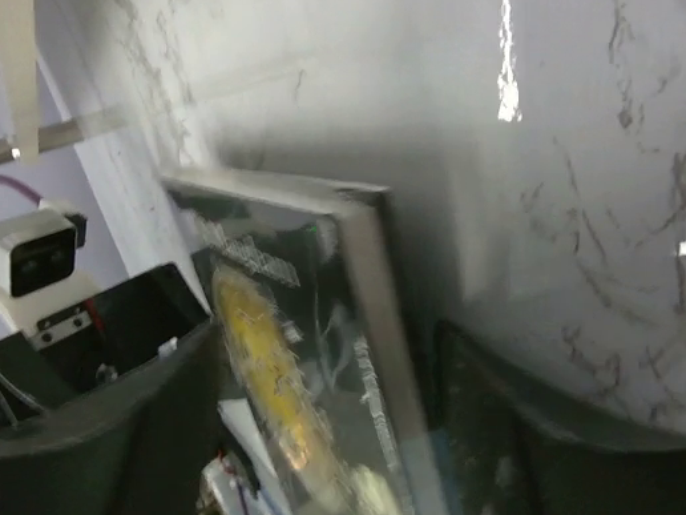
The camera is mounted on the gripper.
Question: Tell me the distance from the viewpoint to the surface at [278, 160]. [cm]
Answer: Close to 18.5 centimetres.

Question: Check: the surface at [586, 190] nearer than 18 centimetres to camera? Answer yes or no.
Answer: yes

Question: From the surface at [192, 447], how far is the surface at [586, 190] (cm)?
Answer: About 9.6 centimetres, straight-line.

Question: How far off is the surface at [201, 450] from whoever took this picture (cm)?
Answer: Depth: 12.1 centimetres.

Question: Distance from the surface at [278, 160] to the surface at [548, 75] (cm)?
Answer: Roughly 11.3 centimetres.

Question: Tell me the distance from the viewpoint to the surface at [548, 75]. [cm]
Answer: Around 8.8 centimetres.

